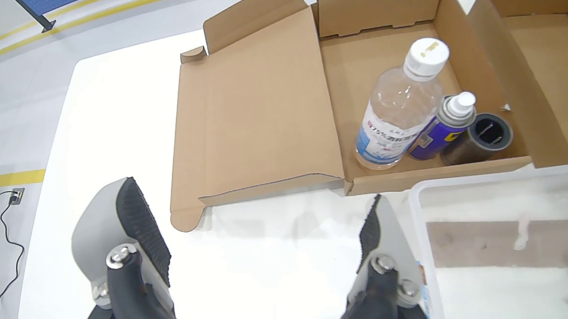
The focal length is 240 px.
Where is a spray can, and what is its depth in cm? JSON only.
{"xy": [456, 114], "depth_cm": 24.4}
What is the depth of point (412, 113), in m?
0.222
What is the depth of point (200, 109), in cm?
42.2
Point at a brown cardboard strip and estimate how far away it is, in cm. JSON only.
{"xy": [467, 245], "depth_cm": 29.5}
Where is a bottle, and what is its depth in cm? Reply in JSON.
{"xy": [406, 98], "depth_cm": 21.4}
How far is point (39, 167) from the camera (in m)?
1.492
